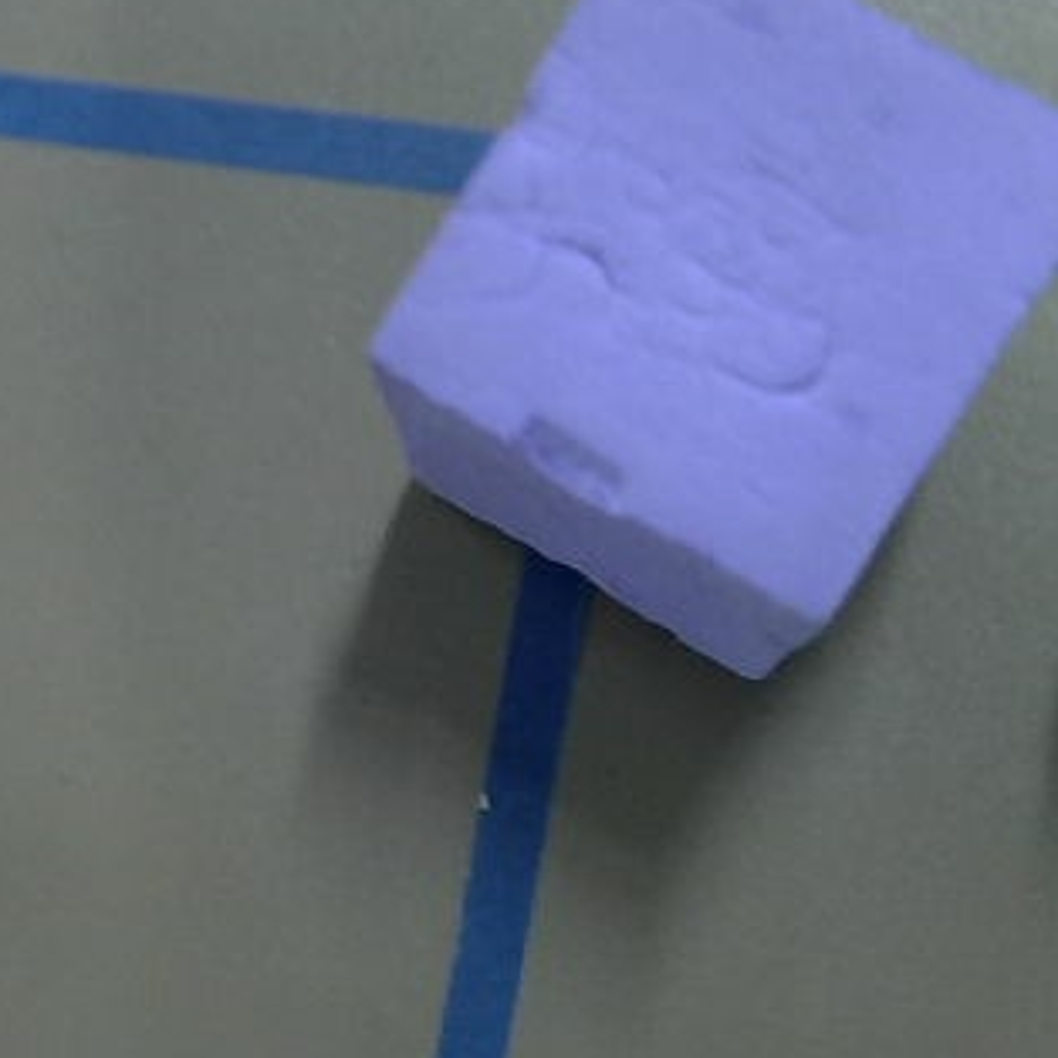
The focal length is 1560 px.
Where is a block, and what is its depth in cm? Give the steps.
Location: (711, 305)
Endpoints: (493, 146), (952, 426)
Apparent size = √((952 − 493)² + (426 − 146)²) = 538 px
Actual size ≈ 5.8 cm
Distance = focal length × actual size / apparent size = 1560 × 5.8 / 538 = 16.8 cm
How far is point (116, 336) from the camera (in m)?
0.235
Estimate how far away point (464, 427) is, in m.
0.173
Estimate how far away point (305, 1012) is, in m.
0.226
